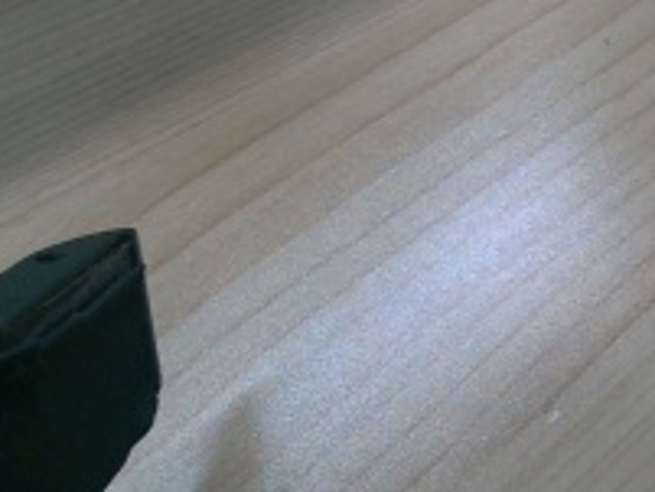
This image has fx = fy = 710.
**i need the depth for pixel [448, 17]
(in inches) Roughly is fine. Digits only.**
6

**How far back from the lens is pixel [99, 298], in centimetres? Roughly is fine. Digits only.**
8

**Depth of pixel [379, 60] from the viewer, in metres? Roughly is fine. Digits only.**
0.16

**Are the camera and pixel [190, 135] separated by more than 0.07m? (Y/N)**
Y.

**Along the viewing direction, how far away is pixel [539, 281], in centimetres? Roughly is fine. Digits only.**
13

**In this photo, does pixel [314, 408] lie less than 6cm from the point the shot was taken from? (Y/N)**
N.

